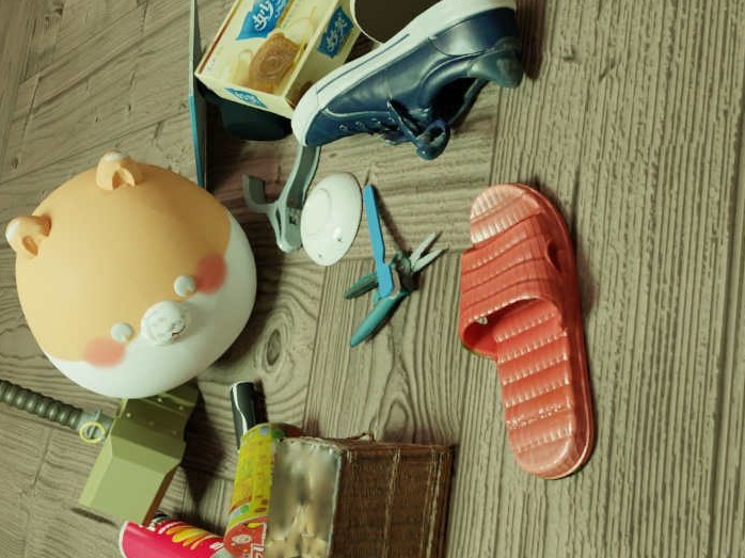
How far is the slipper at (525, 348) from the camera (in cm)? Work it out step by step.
Edge pixels: (504, 183), (540, 477)
Real size across the view ≈ 23.1 cm
Apparent size = √((540 - 504)² + (477 - 183)²) = 296 px
Focal length ≈ 980 px
Distance from the camera = focal length · real size / apparent size = 980 · 23.1 / 296 = 76.5 cm
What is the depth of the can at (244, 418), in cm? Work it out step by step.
Edge pixels: (232, 384), (240, 444)
Real size across the view ≈ 6.8 cm
Apparent size = √((240 - 232)² + (444 - 384)²) = 61 px
Distance from the camera = focal length · real size / apparent size = 980 · 6.8 / 61 = 109.2 cm
